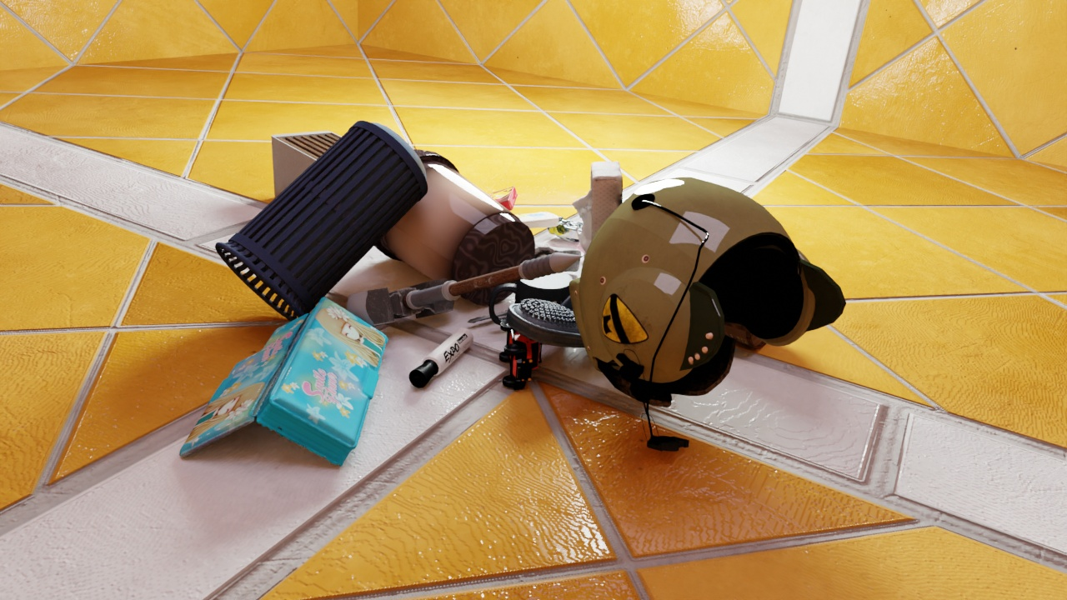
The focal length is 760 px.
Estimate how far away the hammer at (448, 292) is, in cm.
86.8
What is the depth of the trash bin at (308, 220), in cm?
96.1
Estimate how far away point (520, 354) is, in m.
0.871
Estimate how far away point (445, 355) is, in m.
0.880
